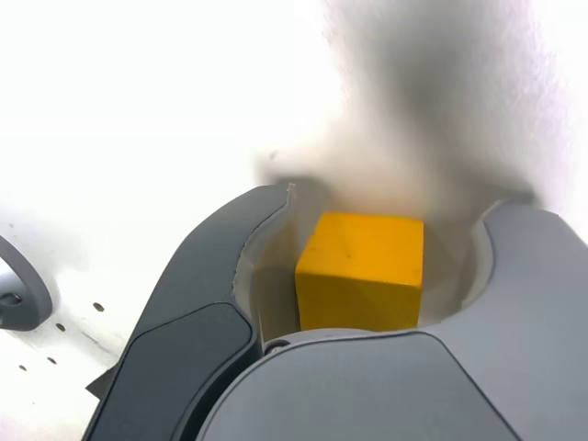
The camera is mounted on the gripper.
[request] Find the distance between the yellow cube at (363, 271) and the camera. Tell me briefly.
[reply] The camera sees the yellow cube at (363, 271) at a depth of 11.5 cm.
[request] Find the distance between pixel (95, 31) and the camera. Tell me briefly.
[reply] The camera sees pixel (95, 31) at a depth of 14.2 cm.
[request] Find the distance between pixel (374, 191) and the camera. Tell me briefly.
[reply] The camera sees pixel (374, 191) at a depth of 13.9 cm.
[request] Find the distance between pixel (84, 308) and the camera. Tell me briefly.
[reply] The camera sees pixel (84, 308) at a depth of 26.0 cm.
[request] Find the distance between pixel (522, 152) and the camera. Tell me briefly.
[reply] The camera sees pixel (522, 152) at a depth of 11.5 cm.
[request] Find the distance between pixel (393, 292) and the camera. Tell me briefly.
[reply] The camera sees pixel (393, 292) at a depth of 11.2 cm.
